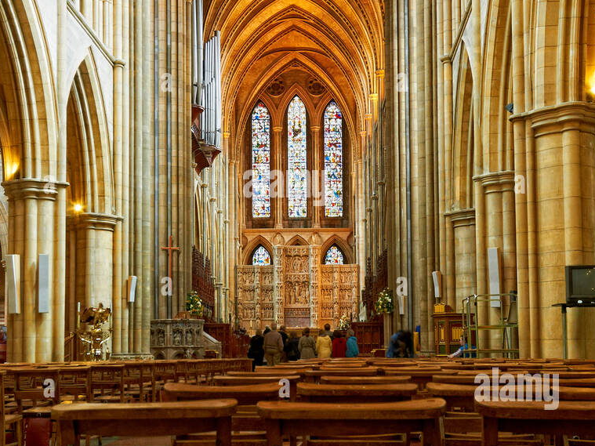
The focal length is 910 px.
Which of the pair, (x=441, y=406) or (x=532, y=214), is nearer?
(x=441, y=406)

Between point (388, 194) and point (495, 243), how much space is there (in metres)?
14.2

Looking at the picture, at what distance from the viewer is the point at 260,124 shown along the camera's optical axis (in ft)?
186

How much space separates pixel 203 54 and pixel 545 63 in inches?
1034

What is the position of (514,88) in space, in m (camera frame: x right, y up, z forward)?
(3.22, 2.00, 13.50)

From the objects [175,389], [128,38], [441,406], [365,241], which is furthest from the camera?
[365,241]

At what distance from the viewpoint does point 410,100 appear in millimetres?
26935

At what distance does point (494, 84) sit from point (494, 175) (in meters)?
1.66

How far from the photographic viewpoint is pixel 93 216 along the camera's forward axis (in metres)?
20.8

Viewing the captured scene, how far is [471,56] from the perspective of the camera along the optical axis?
17685mm

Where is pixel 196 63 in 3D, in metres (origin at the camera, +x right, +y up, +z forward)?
(-3.67, 5.80, 32.85)

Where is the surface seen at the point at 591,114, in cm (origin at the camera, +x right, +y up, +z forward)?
(382, 141, 1184)

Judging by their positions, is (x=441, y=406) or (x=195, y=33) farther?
(x=195, y=33)

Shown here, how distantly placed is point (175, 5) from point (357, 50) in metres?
19.1

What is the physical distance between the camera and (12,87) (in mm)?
16819

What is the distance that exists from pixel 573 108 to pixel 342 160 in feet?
148

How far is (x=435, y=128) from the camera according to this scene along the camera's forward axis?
23.4 metres

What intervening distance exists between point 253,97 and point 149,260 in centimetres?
3317

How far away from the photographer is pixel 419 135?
24091mm

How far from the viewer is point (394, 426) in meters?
2.65

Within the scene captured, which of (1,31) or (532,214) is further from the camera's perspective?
(1,31)

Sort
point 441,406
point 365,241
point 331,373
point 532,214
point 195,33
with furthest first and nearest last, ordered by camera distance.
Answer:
point 365,241
point 195,33
point 532,214
point 331,373
point 441,406

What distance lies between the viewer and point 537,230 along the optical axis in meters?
12.5
